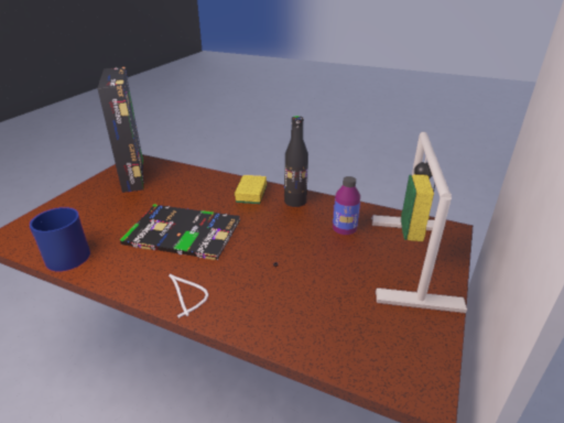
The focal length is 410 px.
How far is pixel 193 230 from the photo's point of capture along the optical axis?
95.3cm

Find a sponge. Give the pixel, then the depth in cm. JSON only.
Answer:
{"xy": [251, 190], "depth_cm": 107.7}

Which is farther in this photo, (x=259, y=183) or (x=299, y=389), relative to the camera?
(x=299, y=389)

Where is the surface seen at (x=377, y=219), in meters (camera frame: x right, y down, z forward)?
(0.232, 0.020, 0.995)

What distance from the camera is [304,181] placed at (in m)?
1.03

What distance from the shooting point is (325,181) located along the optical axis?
2479mm

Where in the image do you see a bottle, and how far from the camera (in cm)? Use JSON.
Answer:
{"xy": [346, 207], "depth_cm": 92.3}

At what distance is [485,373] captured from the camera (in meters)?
0.64

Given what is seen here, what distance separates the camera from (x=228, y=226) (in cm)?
96.8

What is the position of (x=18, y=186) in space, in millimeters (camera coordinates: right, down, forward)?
(-1581, -149, 2414)

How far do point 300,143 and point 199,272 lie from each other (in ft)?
1.27

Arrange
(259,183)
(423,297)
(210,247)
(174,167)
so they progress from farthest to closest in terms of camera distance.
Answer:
(174,167), (259,183), (210,247), (423,297)

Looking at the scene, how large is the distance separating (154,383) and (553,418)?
1225 mm

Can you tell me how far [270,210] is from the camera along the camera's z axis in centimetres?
104.9

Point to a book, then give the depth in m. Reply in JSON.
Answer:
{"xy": [182, 231], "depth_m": 0.949}

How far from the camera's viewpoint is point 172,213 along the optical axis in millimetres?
1017

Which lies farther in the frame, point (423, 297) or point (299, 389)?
point (299, 389)

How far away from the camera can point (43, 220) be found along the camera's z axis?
85.7 cm

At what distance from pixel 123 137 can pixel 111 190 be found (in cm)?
17.6

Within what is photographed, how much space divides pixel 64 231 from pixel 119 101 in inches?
14.43
